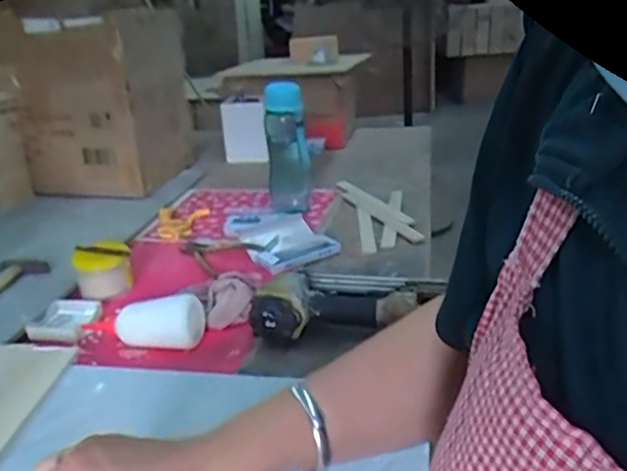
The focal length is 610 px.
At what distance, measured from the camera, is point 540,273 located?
22.9 centimetres

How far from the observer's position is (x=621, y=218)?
0.569ft

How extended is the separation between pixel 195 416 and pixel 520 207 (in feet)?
1.445

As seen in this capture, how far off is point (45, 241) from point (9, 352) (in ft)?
1.356

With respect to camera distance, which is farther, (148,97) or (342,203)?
(148,97)

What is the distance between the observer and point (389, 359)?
0.401 meters

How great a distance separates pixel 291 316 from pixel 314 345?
0.140 feet

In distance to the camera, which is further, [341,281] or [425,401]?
[341,281]

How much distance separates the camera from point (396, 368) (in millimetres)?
396

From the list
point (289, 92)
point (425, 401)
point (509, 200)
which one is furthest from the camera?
point (289, 92)

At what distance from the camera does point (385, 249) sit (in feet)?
3.190

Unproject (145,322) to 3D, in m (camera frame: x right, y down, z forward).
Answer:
(-0.202, 0.105, 0.729)

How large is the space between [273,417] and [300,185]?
0.819 metres

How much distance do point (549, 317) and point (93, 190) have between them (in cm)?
108.6

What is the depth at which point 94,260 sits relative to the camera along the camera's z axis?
0.872 metres

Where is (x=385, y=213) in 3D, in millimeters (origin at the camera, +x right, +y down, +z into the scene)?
(133, -40, 1117)

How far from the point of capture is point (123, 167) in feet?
4.020

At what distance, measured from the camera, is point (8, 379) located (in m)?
0.663

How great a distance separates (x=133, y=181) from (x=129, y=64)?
234 millimetres

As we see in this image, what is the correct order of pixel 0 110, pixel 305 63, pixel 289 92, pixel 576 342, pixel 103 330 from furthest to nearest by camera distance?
pixel 305 63 > pixel 0 110 > pixel 289 92 > pixel 103 330 > pixel 576 342

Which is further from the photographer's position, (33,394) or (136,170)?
(136,170)

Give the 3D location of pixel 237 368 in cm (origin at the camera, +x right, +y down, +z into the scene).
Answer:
(-8.7, 15.3, 69.5)

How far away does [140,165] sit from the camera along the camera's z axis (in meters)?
1.267
